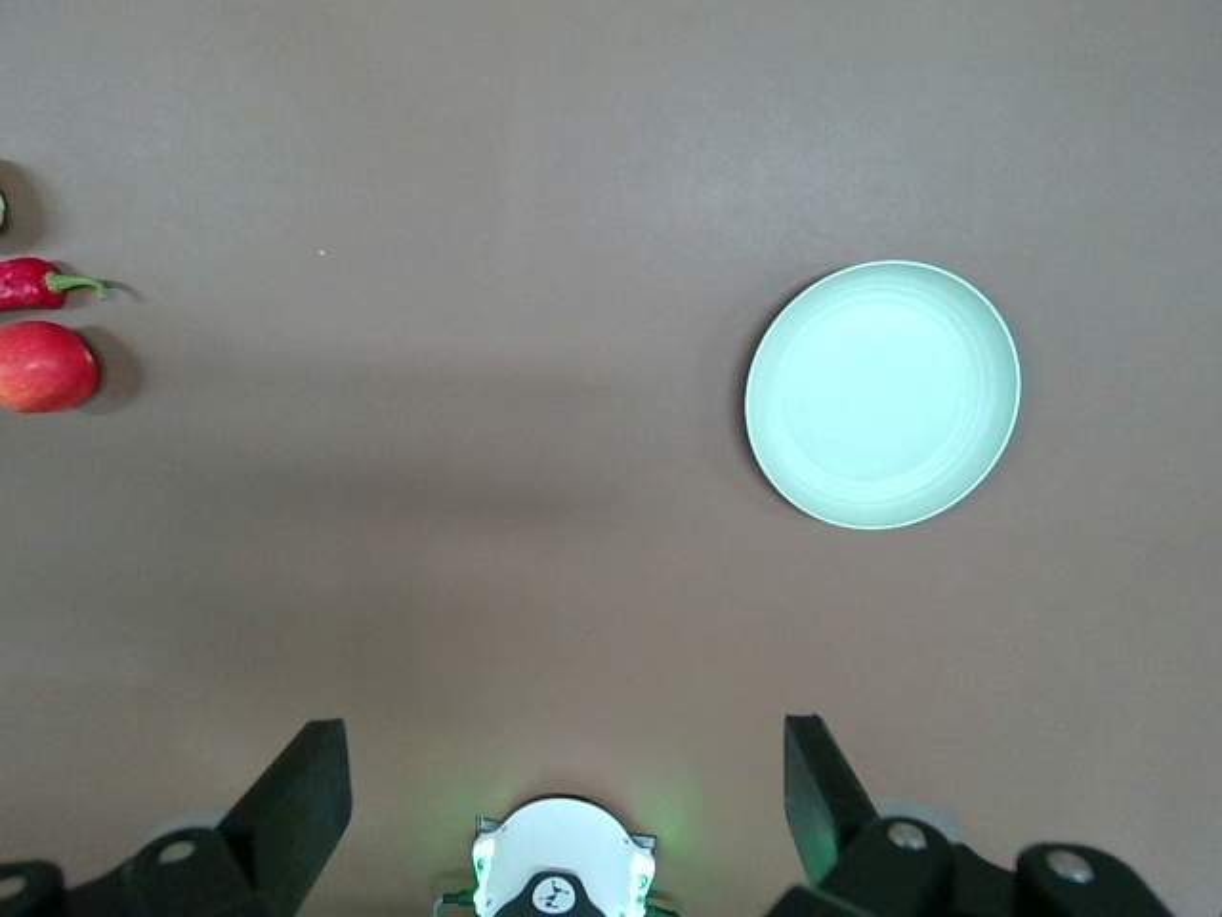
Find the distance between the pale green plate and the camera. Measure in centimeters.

62.1 centimetres

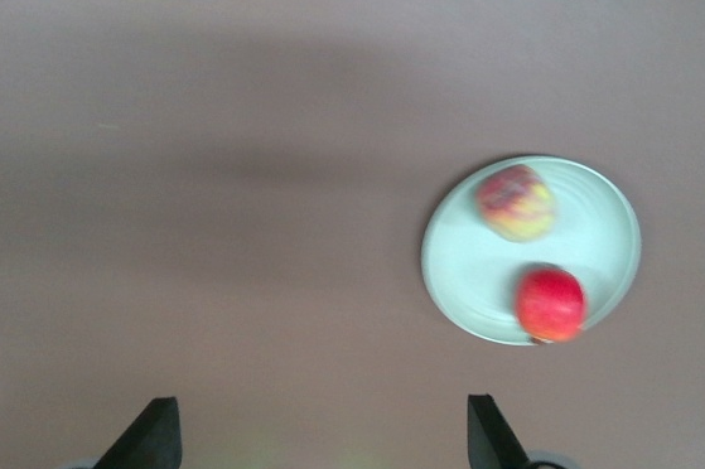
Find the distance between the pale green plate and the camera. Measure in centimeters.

56.0 centimetres

